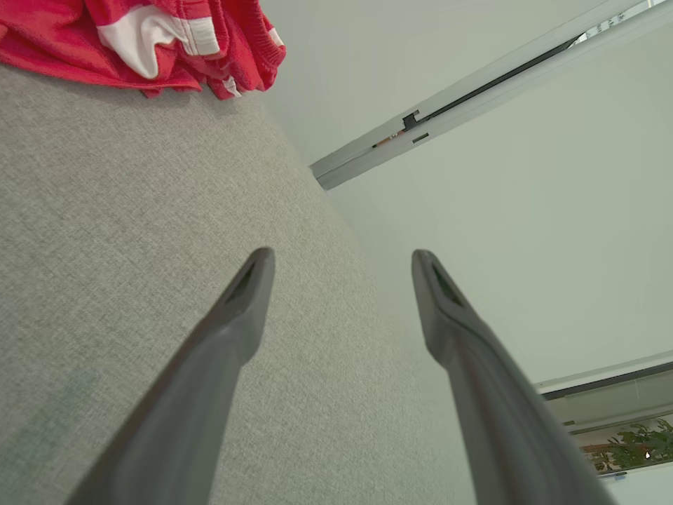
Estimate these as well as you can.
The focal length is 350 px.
How far away from the viewer does the surface at (624, 180) sit? Tell me briefly.
=> About 71.7 cm.
closer one? the surface at (261, 312) / the surface at (233, 93)
Tell me briefly.
=> The surface at (261, 312), I think.
Between the surface at (104, 116) and the surface at (280, 224), how far is it? Tell me briefly.
=> Somewhere around 15.0 cm.
What's the depth of the surface at (104, 116) in this frame? Tell me briefly.
=> Depth: 18.5 cm.
Estimate the camera's range to the surface at (626, 252). Tell me briefly.
=> Looks like 82.4 cm.
Please identify which of the surface at (76, 78) and the surface at (280, 224) is nearest the camera. Tell me briefly.
=> The surface at (76, 78), by the look of it.
how far apart the surface at (233, 93) and the surface at (626, 252)
Tell me briefly.
=> Somewhere around 97.1 cm.
